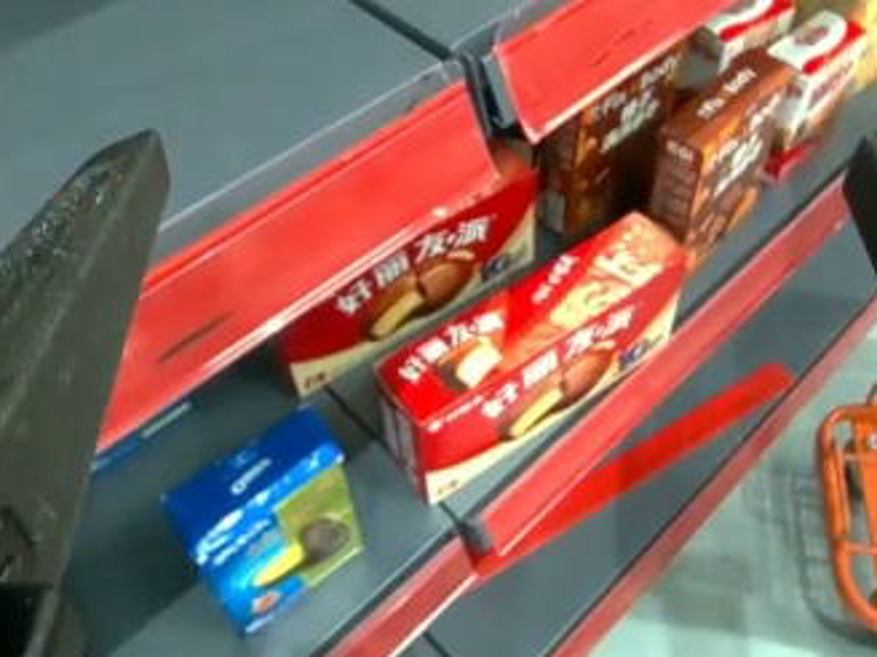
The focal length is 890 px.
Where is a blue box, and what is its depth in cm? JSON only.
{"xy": [263, 511], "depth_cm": 48.6}
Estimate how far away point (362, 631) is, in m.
0.557
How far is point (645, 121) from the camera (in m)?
0.736
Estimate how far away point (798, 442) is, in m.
1.105
